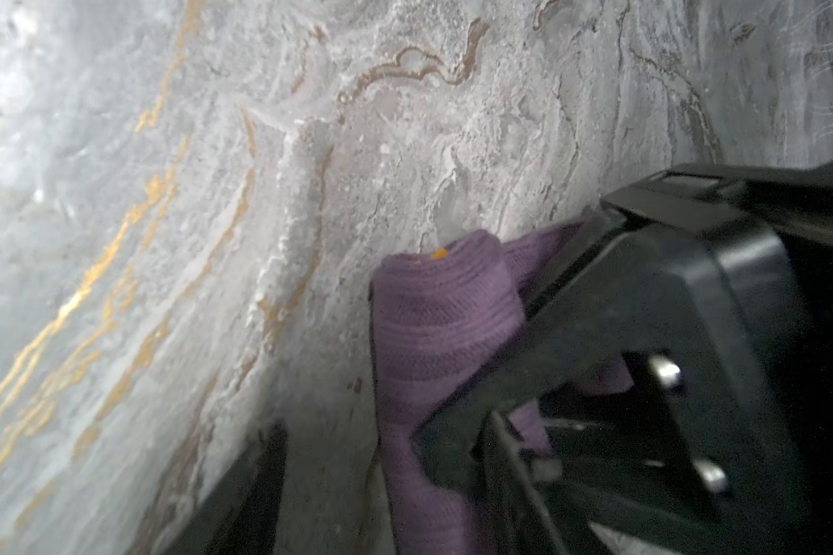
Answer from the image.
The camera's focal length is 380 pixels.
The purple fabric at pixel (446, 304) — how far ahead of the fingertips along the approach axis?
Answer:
1.5 cm
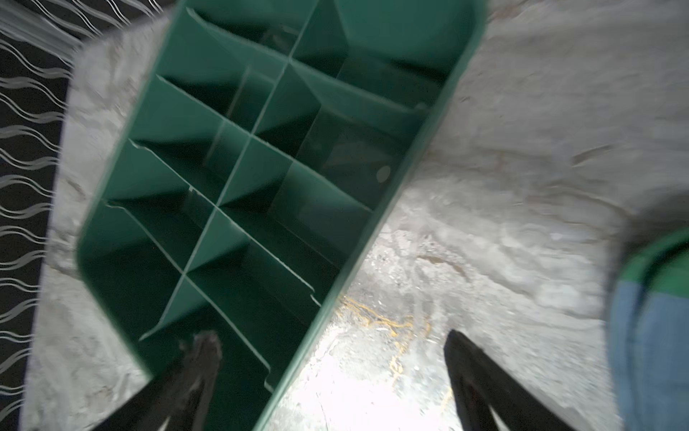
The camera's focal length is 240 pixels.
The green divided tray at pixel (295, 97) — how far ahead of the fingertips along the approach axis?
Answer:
15.3 cm
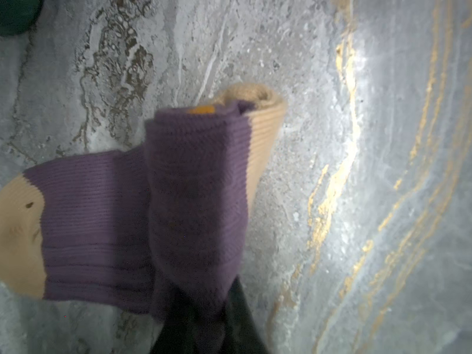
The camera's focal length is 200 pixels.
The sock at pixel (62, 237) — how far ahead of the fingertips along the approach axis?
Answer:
2.7 cm
